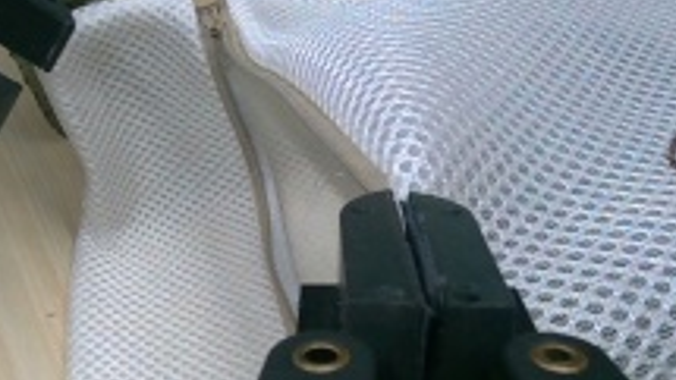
### Depth to the spot at [77, 23], please. (in centimeters)
22.5 cm

### Find the distance between the spot at [190, 375] and the camera. (in centimeters)
22.6 cm

### Tell me which of the spot at [347, 142] and the spot at [293, 378] is more distant from the lens.
the spot at [347, 142]

### Using depth, how far is the spot at [347, 142] from the spot at [165, 299] (centimeters)?
11.9 cm

### Judging from the image, how far is the spot at [218, 331] from the spot at [117, 117] (centimeters)?
8.4 cm

### Work out how far the spot at [218, 331] is from the camera's viewpoint. (in centimeters)
23.2 cm

